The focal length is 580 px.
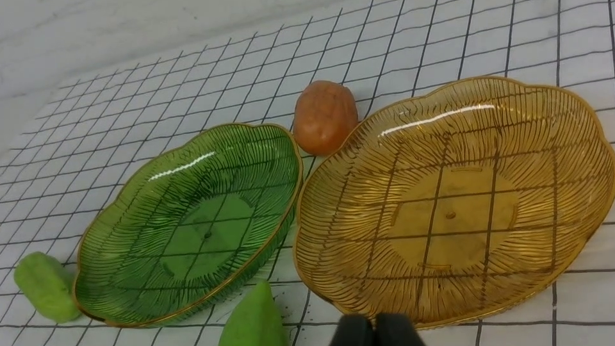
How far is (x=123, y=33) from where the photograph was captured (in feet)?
3.353

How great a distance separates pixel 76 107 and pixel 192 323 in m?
0.612

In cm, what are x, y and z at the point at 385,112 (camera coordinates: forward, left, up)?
(53.8, -7.3, 5.6)

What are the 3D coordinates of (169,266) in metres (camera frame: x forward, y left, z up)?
(0.580, 0.135, -0.092)

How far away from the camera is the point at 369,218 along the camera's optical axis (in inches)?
19.73

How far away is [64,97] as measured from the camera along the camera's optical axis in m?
1.064

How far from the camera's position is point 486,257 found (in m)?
0.415

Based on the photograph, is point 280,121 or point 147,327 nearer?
point 147,327

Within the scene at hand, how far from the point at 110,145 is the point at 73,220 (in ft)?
0.472

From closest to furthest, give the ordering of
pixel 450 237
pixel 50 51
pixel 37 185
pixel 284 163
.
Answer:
pixel 450 237
pixel 284 163
pixel 37 185
pixel 50 51

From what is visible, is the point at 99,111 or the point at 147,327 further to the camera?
the point at 99,111

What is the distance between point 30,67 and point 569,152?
1030 mm

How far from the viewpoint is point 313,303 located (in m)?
0.463

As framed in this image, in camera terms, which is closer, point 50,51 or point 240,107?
point 240,107

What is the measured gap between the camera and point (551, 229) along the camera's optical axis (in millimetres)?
405

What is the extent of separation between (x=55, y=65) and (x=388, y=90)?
0.748m

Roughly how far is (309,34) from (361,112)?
9.09 inches

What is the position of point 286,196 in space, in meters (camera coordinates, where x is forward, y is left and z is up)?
(0.573, 0.020, -0.023)

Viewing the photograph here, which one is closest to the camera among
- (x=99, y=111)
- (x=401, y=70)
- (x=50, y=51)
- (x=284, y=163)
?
(x=284, y=163)

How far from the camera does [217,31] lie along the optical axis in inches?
37.66

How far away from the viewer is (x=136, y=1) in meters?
0.965

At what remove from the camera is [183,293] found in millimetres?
539

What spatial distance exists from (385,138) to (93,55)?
726 millimetres
